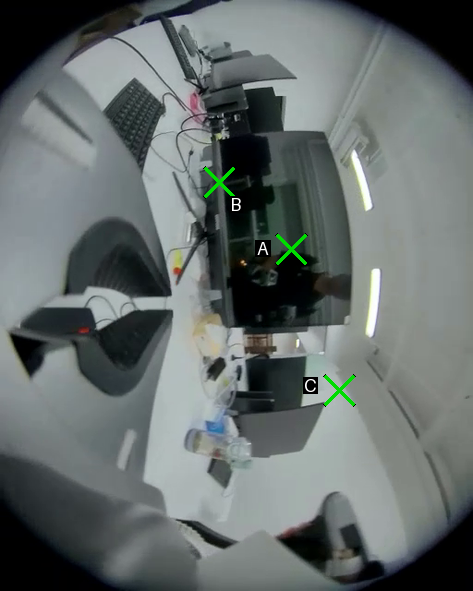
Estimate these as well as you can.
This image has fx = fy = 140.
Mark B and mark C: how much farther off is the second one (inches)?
Approx. 67.5 inches
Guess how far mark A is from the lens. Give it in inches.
Approx. 12.8 inches
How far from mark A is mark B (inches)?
Approx. 11.0 inches
